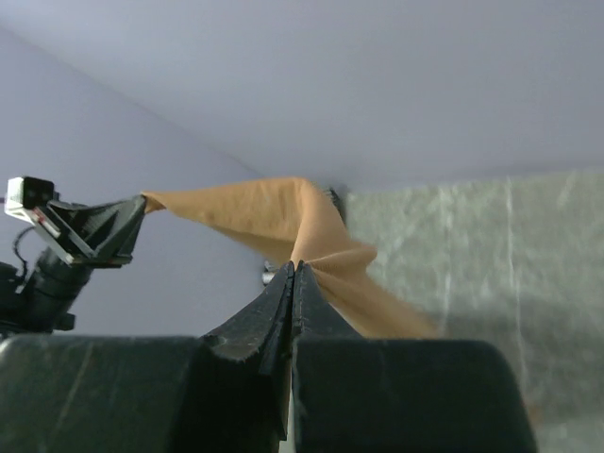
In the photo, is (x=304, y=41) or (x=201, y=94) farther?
(x=201, y=94)

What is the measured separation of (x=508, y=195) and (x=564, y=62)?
256mm

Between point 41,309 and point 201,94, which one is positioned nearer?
point 41,309

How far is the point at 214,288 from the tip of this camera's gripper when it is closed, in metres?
0.801

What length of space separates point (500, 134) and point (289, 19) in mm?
323

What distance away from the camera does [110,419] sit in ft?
0.097

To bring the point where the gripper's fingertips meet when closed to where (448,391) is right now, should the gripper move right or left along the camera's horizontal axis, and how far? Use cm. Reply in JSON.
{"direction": "right", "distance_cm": 1.7}

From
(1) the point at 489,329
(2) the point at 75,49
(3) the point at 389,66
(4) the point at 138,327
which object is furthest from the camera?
(4) the point at 138,327

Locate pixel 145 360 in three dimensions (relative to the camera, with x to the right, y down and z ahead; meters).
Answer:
(-0.014, 0.012, 0.033)

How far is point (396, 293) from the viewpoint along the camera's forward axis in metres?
0.675

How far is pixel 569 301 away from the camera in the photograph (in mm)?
477

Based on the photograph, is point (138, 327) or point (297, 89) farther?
point (138, 327)

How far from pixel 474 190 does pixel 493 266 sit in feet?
0.479

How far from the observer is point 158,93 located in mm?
728

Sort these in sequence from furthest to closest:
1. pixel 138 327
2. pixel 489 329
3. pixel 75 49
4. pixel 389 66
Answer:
pixel 138 327 > pixel 75 49 > pixel 489 329 > pixel 389 66

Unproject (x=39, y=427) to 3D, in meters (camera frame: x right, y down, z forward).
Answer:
(-0.022, 0.016, 0.029)

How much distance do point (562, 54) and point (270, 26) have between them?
32.5cm

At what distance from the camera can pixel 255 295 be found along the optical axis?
0.976 meters

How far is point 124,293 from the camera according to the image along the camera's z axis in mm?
775

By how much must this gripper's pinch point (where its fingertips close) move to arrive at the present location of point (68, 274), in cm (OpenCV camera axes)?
(-27.5, 3.9, 27.8)

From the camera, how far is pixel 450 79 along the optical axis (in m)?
0.449

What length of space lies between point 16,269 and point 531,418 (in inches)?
25.44

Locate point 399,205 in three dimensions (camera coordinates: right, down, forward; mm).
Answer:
(183, -40, 755)

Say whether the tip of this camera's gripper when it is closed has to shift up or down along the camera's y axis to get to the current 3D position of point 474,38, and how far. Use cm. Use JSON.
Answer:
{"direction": "up", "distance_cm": 21.3}

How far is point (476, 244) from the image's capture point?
1.975 ft

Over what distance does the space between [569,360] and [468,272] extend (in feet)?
0.589

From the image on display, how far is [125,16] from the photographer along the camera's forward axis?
52.9cm
